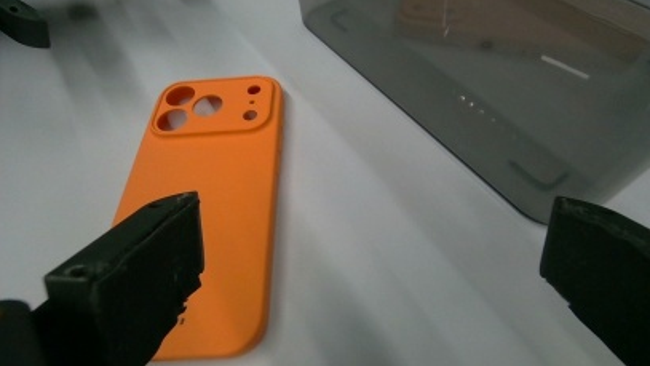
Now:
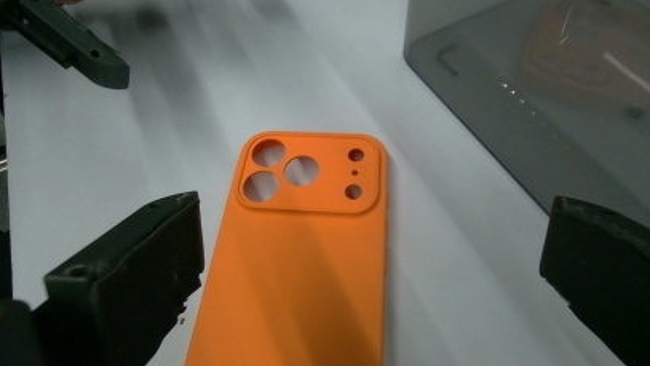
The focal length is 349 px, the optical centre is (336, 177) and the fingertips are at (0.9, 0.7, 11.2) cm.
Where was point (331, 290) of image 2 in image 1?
[229, 194]
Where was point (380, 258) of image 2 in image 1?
[271, 160]
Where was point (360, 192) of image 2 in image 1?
[255, 115]
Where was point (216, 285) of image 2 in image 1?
[131, 196]
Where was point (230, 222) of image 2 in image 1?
[146, 149]
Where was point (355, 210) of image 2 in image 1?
[250, 127]
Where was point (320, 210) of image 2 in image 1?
[221, 130]
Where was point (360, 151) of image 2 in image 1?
[257, 86]
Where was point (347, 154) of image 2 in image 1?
[246, 89]
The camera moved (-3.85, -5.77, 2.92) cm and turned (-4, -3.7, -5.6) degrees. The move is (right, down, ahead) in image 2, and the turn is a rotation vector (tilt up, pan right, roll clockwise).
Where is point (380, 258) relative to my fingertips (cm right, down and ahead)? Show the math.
Match in image 1: (271, 160)
Lens distortion: small
Without the rotation = (271, 160) rotated by (4, 3.7, 5.6) degrees = (297, 131)
Shift in y = 131 − 258 = -127 px
Pixels from centre = 131 − 177 = -46 px
Depth = (focal length × move down − pixels from centre × move ahead) / shift = (349 × (-5.77) − (-46) × 2.92) / (-127) = (-2013.73 − (-134.32)) / (-127) = -1879.41 / (-127) = 14.8 cm
Right of the camera = (x − centre x) × depth / focal length = (380 − 336) × 14.8 / 349 = 1.9 cm
Down from the camera = (y − centre y) × depth / focal length = (258 − 177) × 14.8 / 349 = 3.4 cm
From the fingertips = (right, down, depth) − fingertips = (1.9, 3.4, 14.8) − (0.9, 0.7, 11.2) = (1.0, 2.7, 3.6) cm
Between the fingers? no
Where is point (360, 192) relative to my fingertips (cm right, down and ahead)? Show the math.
Match in image 1: (255, 115)
Lens distortion: small
Without the rotation = (255, 115) rotated by (4, 3.7, 5.6) degrees = (285, 84)
Shift in y = 84 − 192 = -108 px
Pixels from centre = 84 − 177 = -93 px
Depth = (focal length × move down − pixels from centre × move ahead) / shift = (349 × (-5.77) − (-93) × 2.92) / (-108) = (-2013.73 − (-271.56)) / (-108) = -1742.17 / (-108) = 16.1 cm
Right of the camera = (x − centre x) × depth / focal length = (360 − 336) × 16.1 / 349 = 1.1 cm
Down from the camera = (y − centre y) × depth / focal length = (192 − 177) × 16.1 / 349 = 0.7 cm
From the fingertips = (right, down, depth) − fingertips = (1.1, 0.7, 16.1) − (0.9, 0.7, 11.2) = (0.2, 0.0, 4.9) cm
Between the fingers? no
